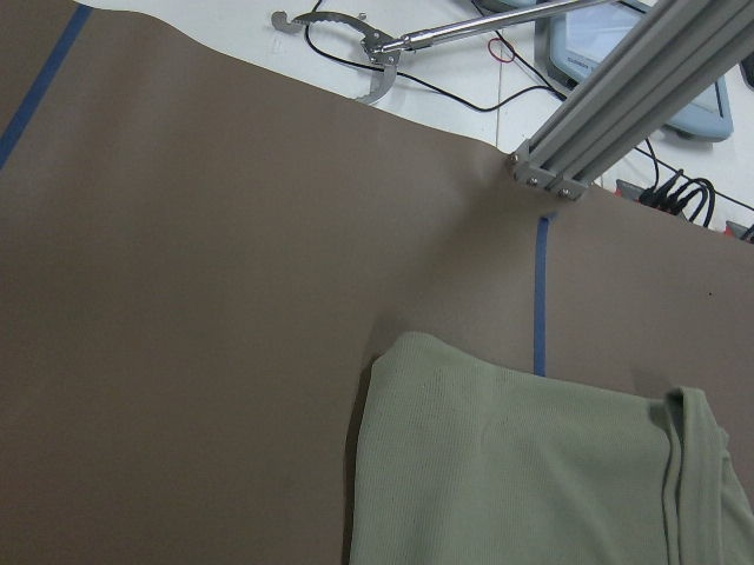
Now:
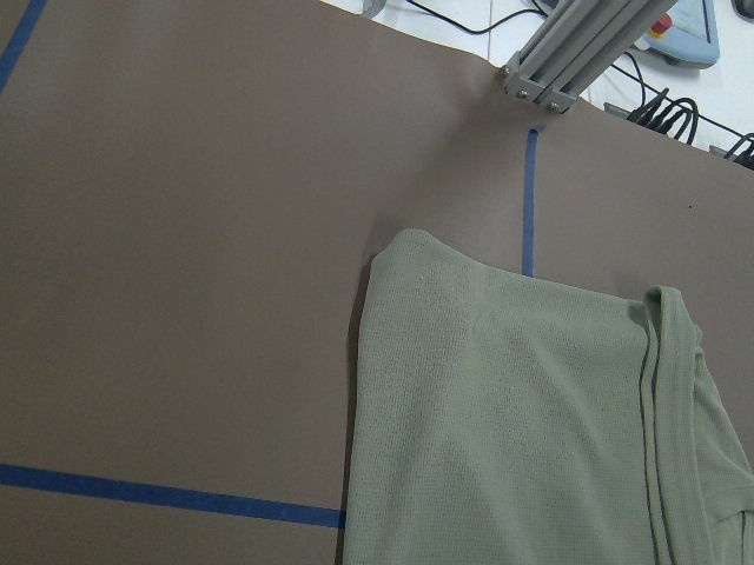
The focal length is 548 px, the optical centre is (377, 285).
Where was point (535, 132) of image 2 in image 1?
[546, 220]
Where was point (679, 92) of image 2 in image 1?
[693, 167]
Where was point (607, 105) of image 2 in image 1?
[619, 182]
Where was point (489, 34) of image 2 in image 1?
[498, 112]
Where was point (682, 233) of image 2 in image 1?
[703, 324]
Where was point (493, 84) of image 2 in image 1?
[501, 171]
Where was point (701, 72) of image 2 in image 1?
[714, 145]
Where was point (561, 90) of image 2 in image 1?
[573, 178]
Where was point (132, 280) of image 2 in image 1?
[116, 393]
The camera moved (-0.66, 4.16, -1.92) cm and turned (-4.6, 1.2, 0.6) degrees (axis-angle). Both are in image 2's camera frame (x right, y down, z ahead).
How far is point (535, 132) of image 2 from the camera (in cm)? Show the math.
In image 1: (546, 220)
Lens distortion: small
Corrected for the turn = (546, 220) rotated by (4.6, -1.2, -0.6) degrees = (535, 174)
Parallax in y = 174 - 132 = 42 px
Pixels from centre = 174 - 285 = -111 px
Depth = (focal length * move down - pixels from centre * move ahead) / parallax = (548 * 4.16 - (-111) * (-1.92)) / 42 = (2279.68 - 213.12) / 42 = 2066.56 / 42 = 49.2 cm
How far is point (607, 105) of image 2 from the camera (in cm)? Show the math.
In image 1: (619, 182)
Lens distortion: small
Corrected for the turn = (619, 182) rotated by (4.6, -1.2, -0.6) degrees = (608, 134)
Parallax in y = 134 - 105 = 29 px
Pixels from centre = 134 - 285 = -151 px
Depth = (focal length * move down - pixels from centre * move ahead) / parallax = (548 * 4.16 - (-151) * (-1.92)) / 29 = (2279.68 - 289.92) / 29 = 1989.76 / 29 = 68.6 cm
